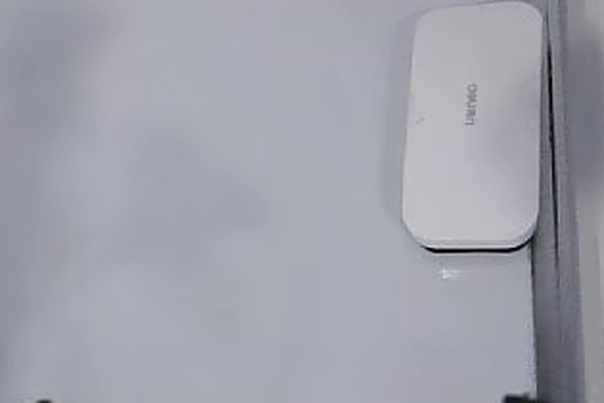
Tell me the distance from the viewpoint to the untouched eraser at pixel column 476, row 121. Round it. Approx. 44 centimeters
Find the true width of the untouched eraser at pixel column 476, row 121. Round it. Approx. 6 centimeters
